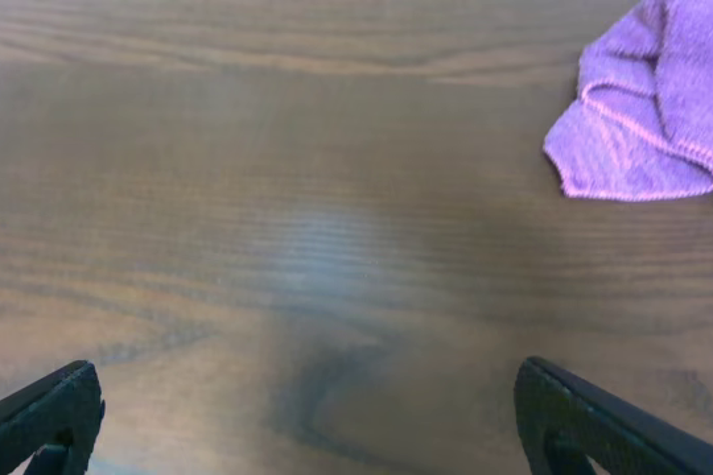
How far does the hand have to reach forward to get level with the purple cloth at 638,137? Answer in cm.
The axial distance from the jaws to the purple cloth at 638,137 is 17.6 centimetres.
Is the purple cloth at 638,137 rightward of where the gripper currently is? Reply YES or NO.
YES
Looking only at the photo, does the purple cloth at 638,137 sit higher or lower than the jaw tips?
The purple cloth at 638,137 is higher in the photo.
